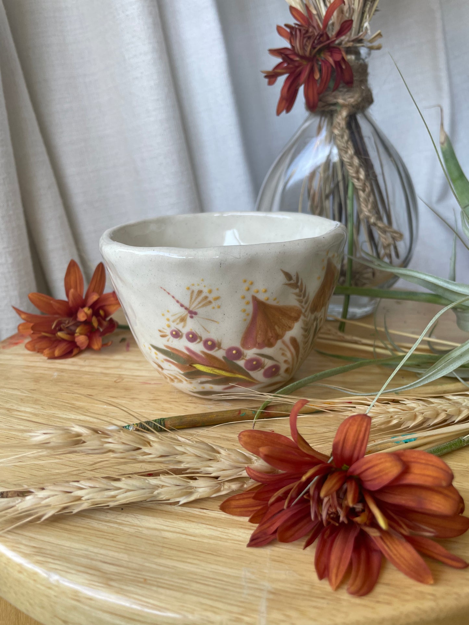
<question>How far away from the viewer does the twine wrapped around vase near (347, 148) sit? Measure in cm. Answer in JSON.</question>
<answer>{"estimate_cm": 38.8}</answer>
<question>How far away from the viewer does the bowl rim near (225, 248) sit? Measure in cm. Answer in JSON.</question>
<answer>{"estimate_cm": 27.6}</answer>
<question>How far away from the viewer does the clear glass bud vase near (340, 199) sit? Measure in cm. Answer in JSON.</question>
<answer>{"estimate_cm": 40.3}</answer>
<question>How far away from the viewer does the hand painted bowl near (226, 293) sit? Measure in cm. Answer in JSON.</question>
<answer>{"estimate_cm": 28.4}</answer>
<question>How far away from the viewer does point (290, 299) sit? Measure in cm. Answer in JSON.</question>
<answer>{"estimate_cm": 29.3}</answer>
